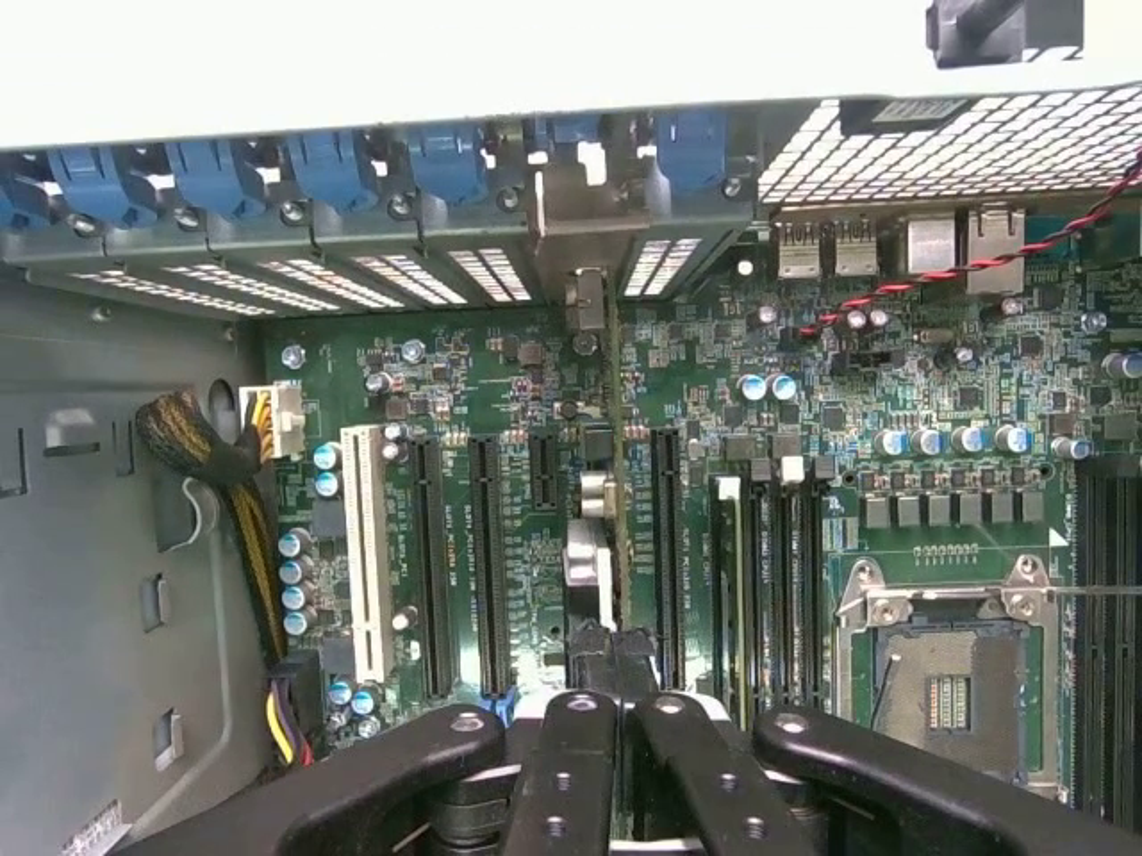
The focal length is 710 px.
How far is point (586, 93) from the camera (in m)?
0.09
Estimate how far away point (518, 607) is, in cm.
24.6
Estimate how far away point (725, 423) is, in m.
0.24
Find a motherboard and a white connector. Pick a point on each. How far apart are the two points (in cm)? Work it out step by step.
Motherboard: pixel (866, 521), depth ≈ 23.6 cm
White connector: pixel (288, 418), depth ≈ 22.5 cm
Gap across the image ≈ 19.4 cm
Depth gap = 23.6 − 22.5 = 1.1 cm
Total distance = √(gap across the image² + depth gap²) = √(19.4² + 1.1²) = 19.4 cm
